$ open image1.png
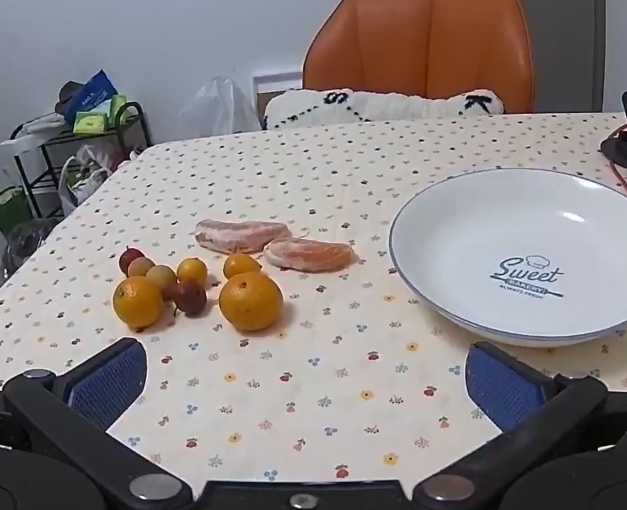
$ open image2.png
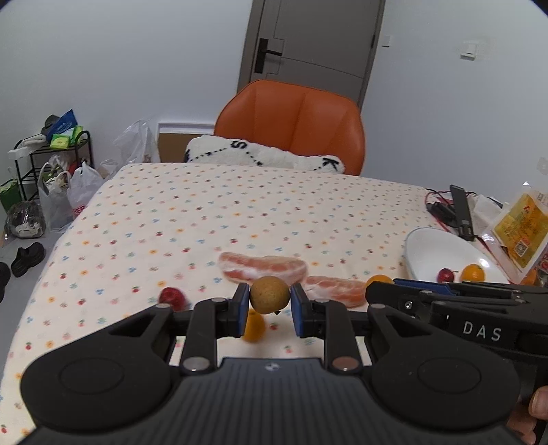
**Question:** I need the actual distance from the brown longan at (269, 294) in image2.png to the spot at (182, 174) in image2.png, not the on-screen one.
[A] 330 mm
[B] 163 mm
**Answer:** [A] 330 mm

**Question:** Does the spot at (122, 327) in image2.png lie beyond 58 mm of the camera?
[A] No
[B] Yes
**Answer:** [B] Yes

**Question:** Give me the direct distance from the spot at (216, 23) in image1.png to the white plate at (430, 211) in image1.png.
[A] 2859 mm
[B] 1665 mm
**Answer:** [B] 1665 mm

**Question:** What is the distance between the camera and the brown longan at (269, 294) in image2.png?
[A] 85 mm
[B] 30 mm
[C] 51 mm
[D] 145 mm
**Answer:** [D] 145 mm

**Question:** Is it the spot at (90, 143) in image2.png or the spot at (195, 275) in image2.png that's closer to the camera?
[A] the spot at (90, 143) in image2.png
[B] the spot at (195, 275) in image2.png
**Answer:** [B] the spot at (195, 275) in image2.png

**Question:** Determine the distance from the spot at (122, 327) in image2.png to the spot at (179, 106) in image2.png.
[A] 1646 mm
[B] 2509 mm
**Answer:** [A] 1646 mm

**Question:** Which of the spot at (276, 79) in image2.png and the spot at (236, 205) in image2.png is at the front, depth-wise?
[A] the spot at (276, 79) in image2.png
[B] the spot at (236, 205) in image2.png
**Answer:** [B] the spot at (236, 205) in image2.png

